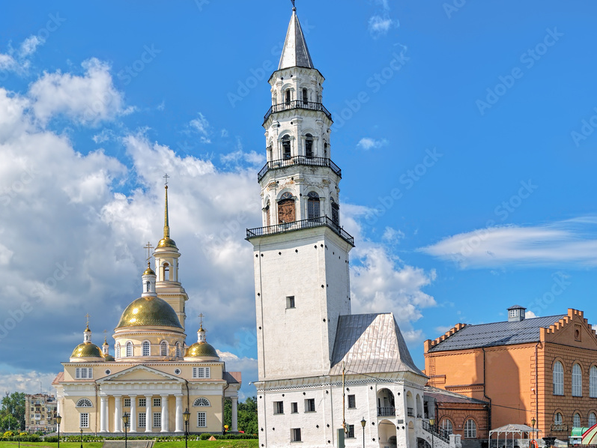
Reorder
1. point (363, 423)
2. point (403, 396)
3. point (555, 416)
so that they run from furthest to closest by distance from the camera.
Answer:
point (555, 416) → point (403, 396) → point (363, 423)

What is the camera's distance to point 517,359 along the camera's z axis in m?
55.0

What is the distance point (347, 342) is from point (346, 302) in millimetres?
4323

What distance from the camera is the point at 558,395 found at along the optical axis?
179 ft

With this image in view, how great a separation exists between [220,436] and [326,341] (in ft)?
90.2

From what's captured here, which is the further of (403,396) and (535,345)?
(535,345)

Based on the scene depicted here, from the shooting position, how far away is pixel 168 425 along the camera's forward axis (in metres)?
79.5

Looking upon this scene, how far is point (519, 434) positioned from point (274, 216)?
79.6 ft

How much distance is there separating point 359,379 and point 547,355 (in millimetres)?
16122

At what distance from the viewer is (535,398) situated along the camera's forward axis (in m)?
53.3

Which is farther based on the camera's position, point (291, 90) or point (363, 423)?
point (291, 90)

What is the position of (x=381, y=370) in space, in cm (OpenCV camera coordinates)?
(542, 954, 4679)

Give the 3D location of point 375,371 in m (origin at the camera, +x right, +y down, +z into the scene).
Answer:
(5.03, 9.65, 46.83)

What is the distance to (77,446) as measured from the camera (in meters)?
63.6

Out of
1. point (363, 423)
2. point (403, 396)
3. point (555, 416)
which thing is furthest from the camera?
point (555, 416)

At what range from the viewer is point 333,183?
176ft

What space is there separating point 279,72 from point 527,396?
101 feet

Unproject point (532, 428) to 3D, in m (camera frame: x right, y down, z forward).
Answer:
(16.85, 14.71, 51.40)

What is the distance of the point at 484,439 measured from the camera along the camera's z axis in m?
54.0

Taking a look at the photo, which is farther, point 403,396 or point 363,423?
point 403,396

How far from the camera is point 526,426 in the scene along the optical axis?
5092 cm

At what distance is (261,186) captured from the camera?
54801mm

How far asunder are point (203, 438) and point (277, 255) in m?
27.4
